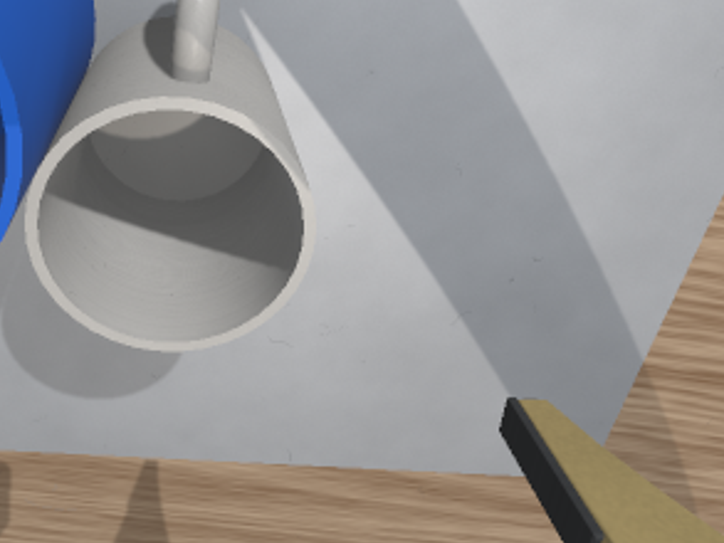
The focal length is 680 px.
(1) What's the camera depth reading for the mug at (174, 183)? (Unit: cm) A rough figure will do.
Solution: 24 cm
(2) Could you figure out which of pixel (527, 297) and pixel (317, 146) is farther away?
Solution: Pixel (527, 297)
(3) Tell me how far into the scene pixel (295, 218) sits, measured from the camera. (Unit: cm) A rough figure will do.
Solution: 18 cm
